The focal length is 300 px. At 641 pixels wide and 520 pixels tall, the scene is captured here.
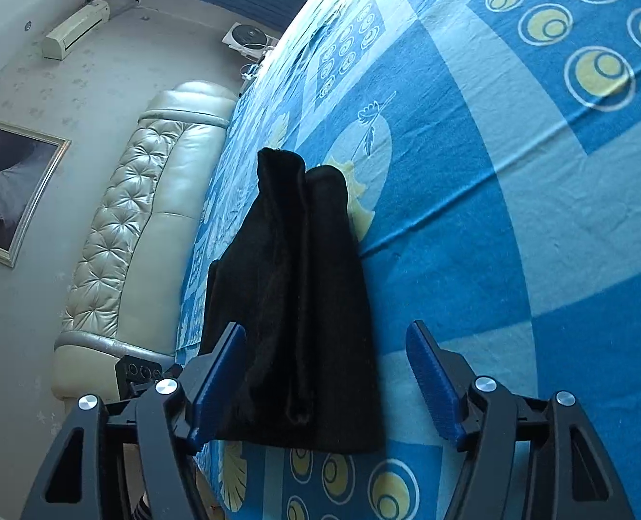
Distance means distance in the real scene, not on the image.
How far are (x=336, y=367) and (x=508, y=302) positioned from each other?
7.9cm

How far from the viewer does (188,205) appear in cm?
123.1

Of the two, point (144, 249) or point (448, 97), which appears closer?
point (448, 97)

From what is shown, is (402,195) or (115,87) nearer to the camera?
(402,195)

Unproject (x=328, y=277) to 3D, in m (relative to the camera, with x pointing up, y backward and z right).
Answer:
(-0.008, -0.144, 0.004)

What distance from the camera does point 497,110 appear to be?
0.343 ft

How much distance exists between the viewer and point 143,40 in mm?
1700

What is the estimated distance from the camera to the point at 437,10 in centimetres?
15.6

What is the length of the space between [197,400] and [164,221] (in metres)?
1.289

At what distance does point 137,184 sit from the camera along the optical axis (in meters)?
1.204

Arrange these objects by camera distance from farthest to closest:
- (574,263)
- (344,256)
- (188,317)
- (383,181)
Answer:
1. (188,317)
2. (383,181)
3. (344,256)
4. (574,263)

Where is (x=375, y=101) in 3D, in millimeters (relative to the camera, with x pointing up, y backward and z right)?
(126, -209, 43)

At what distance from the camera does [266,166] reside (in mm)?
158

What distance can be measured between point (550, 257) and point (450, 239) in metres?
0.048

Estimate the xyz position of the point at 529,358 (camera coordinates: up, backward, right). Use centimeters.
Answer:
(-3.3, -7.6, 6.8)

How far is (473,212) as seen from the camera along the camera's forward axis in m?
0.111

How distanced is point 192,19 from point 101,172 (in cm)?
204.1

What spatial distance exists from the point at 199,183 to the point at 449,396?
4.669ft

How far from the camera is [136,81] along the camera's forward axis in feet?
5.206

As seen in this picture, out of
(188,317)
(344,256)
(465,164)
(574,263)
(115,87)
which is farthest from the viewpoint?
(115,87)

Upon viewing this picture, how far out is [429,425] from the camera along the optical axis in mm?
102

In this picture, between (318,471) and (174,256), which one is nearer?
(318,471)

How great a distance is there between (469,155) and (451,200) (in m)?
0.024
